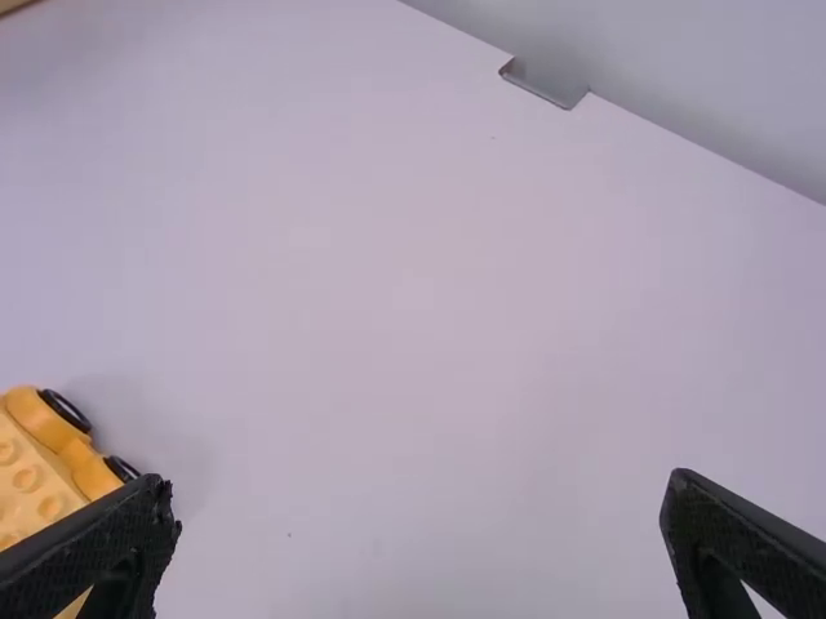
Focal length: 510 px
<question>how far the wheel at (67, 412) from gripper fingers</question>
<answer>About 19.8 centimeters.</answer>
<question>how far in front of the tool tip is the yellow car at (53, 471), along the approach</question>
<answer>About 7.7 centimeters.</answer>
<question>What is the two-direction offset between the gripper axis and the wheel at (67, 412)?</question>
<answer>Left: 15.4 centimeters; down: 6.2 centimeters.</answer>
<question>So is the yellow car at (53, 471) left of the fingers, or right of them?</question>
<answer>Left.</answer>
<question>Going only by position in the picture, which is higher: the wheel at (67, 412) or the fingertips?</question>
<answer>The wheel at (67, 412).</answer>
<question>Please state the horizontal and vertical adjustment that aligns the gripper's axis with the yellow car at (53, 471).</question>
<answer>Left: 14.1 centimeters; down: 6.6 centimeters.</answer>
